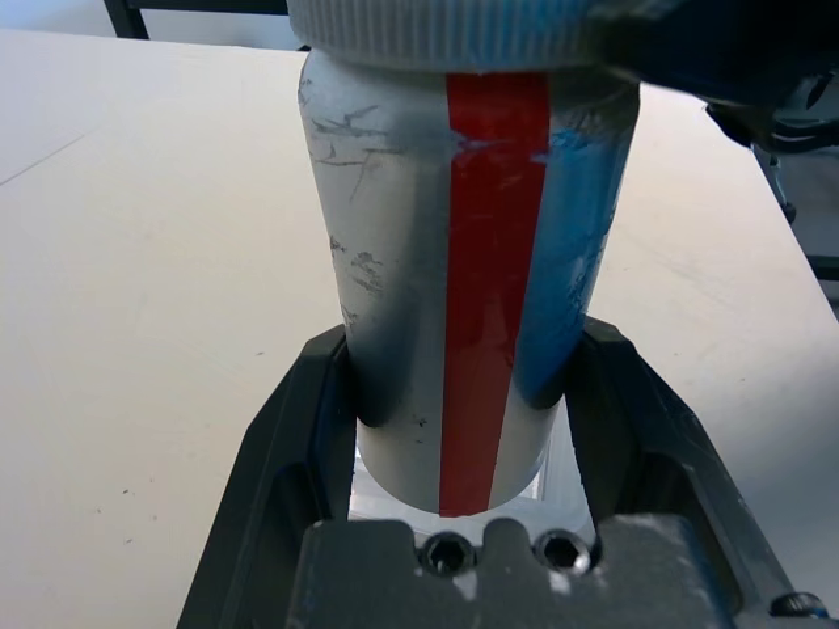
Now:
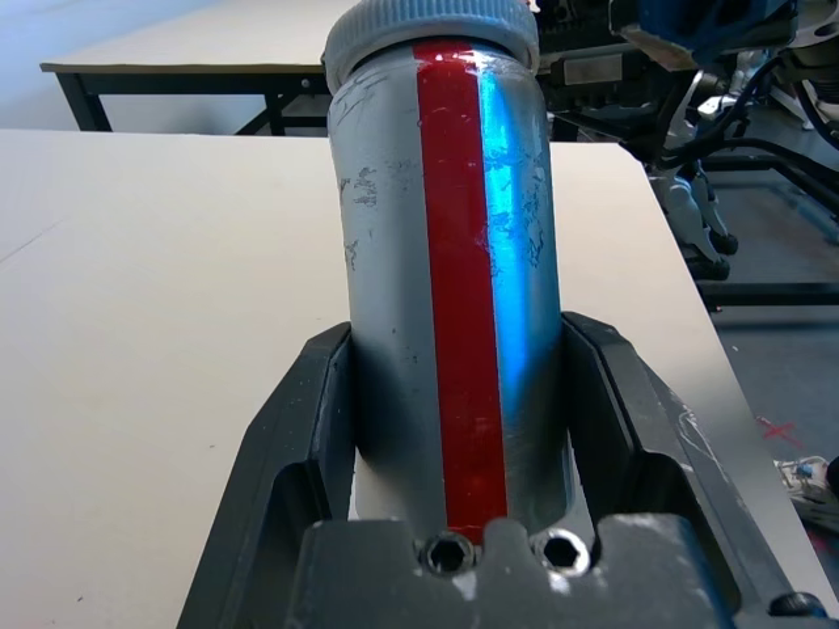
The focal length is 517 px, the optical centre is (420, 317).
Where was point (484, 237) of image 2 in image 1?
moved
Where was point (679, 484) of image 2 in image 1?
on the gripper
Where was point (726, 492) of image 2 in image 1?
on the gripper
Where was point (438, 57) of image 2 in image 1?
moved
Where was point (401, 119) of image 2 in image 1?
moved
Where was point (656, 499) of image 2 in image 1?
on the gripper
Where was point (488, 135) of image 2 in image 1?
moved
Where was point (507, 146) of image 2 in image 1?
moved
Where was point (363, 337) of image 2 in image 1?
on the gripper
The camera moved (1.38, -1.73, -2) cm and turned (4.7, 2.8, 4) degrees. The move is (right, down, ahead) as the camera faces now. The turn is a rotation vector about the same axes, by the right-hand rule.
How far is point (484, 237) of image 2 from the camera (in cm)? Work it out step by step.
Match in image 1: it moved, so can't triangulate
Depth by eye ≈ 9.9 cm
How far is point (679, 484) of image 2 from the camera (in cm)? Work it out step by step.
Match in image 1: it moves with the camera, so can't triangulate
Depth by eye ≈ 7.2 cm
